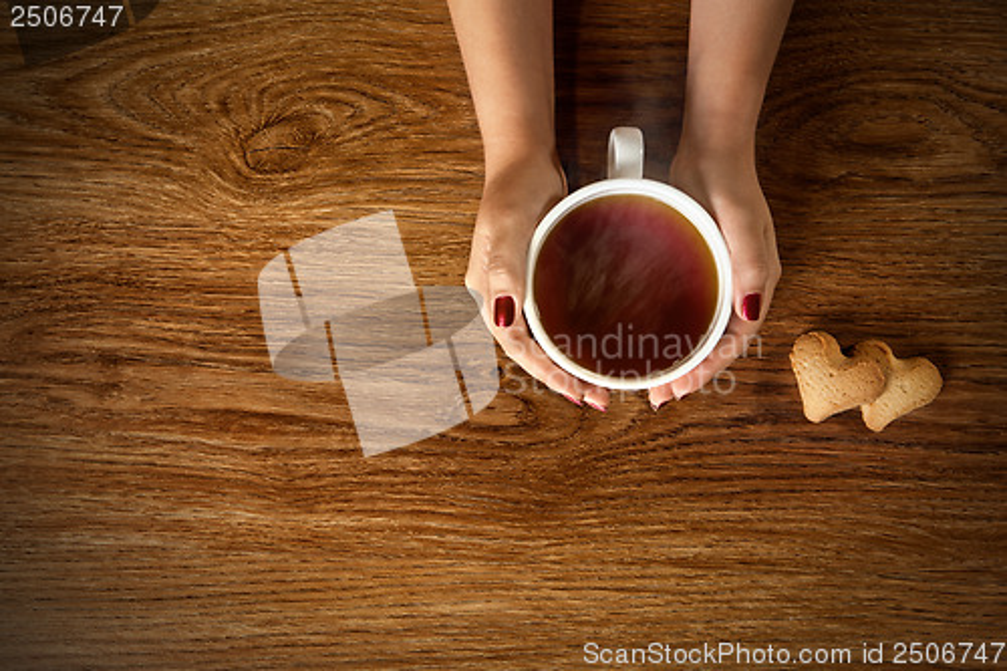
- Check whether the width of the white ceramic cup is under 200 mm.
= yes
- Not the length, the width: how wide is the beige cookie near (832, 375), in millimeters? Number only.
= 58
